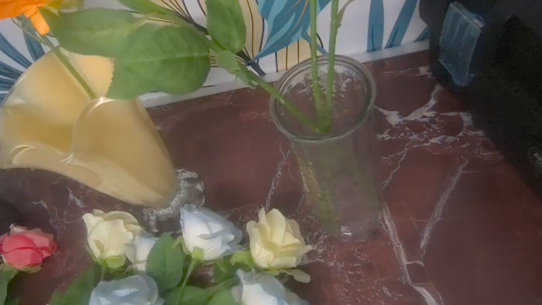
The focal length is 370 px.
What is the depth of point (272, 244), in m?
0.385
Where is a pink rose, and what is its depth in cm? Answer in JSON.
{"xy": [24, 247], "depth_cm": 51.8}
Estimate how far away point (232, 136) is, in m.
0.548
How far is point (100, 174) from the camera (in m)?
0.365
